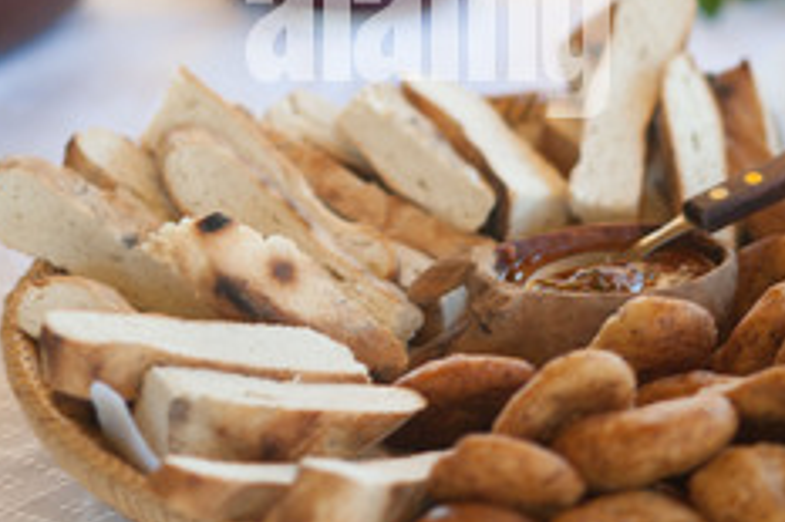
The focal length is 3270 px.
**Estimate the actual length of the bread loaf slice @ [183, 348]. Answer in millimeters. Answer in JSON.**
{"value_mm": 100}

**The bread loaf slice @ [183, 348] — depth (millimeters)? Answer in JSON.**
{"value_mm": 1012}

